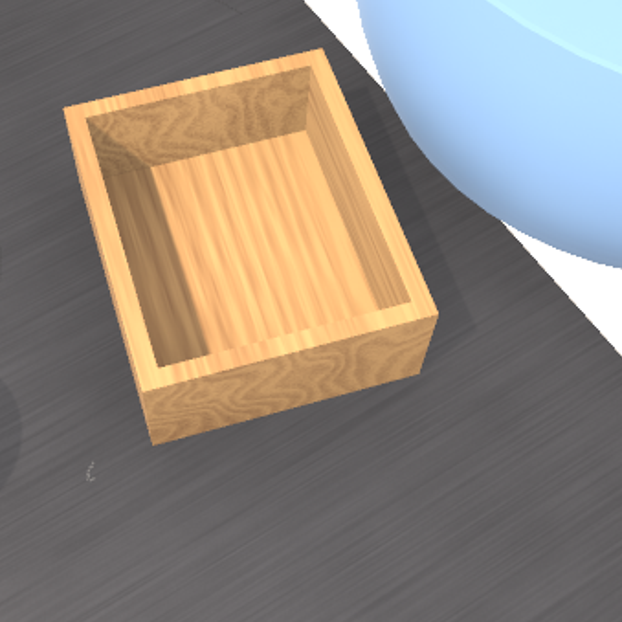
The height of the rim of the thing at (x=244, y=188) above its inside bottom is 3 centimetres.
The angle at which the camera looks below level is 60 deg.
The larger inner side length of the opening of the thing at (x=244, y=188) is 8 centimetres.
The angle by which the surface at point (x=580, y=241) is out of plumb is 20 deg.
